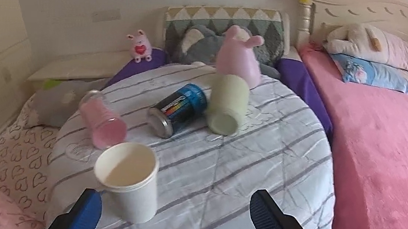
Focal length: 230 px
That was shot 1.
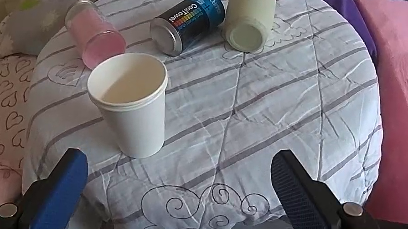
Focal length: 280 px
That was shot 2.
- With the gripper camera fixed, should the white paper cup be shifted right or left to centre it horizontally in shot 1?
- right
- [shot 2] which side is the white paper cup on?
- left
